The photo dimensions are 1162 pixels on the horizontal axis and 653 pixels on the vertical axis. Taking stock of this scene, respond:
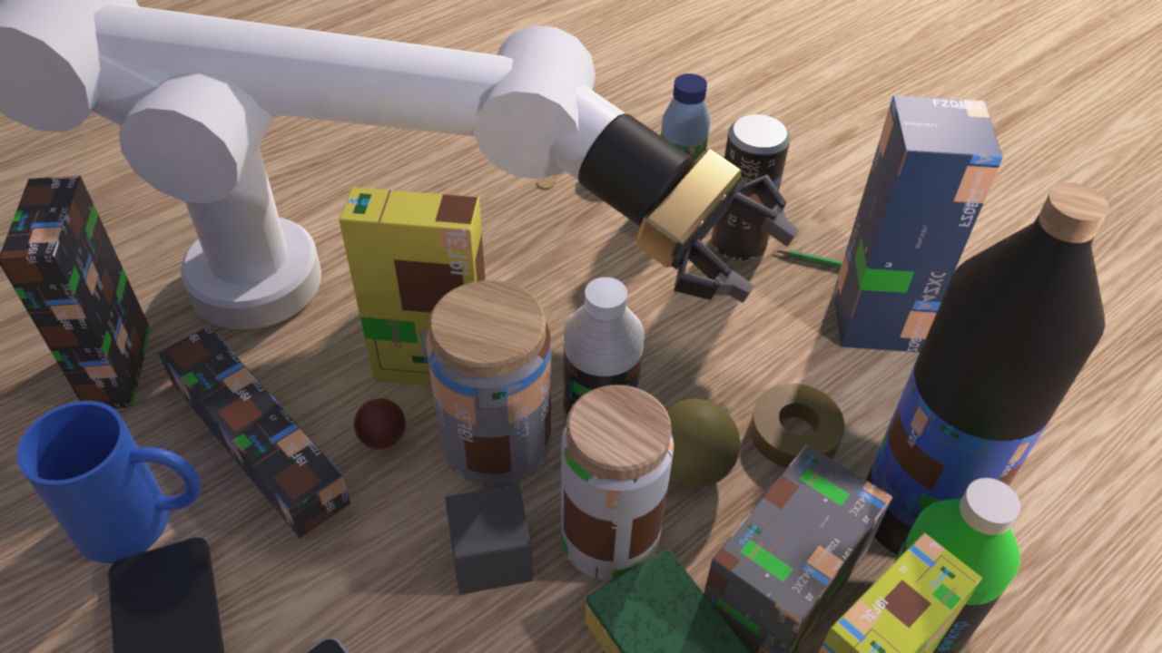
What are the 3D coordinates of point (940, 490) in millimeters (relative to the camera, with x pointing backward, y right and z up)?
(-661, 238, -109)

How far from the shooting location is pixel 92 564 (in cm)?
71.4

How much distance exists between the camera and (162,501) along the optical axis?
0.716m

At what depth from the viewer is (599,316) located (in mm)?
704

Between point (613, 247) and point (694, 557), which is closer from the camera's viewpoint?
point (694, 557)

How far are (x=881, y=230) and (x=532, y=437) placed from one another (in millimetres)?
309

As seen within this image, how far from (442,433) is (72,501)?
0.250 m

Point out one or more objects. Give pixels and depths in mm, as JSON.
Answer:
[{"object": "ball", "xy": [702, 443], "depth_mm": 721}]

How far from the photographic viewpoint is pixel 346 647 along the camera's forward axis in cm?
67.7

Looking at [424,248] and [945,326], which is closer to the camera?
[945,326]

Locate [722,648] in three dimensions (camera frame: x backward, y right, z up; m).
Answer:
(-0.642, 0.091, -0.208)

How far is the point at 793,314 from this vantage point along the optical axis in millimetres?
890

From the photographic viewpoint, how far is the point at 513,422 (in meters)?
0.702

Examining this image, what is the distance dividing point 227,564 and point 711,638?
1.140ft

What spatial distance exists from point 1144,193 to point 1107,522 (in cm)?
42.0

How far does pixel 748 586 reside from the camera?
0.625 m

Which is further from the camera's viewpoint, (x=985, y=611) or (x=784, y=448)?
(x=784, y=448)

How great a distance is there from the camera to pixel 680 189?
0.795 meters
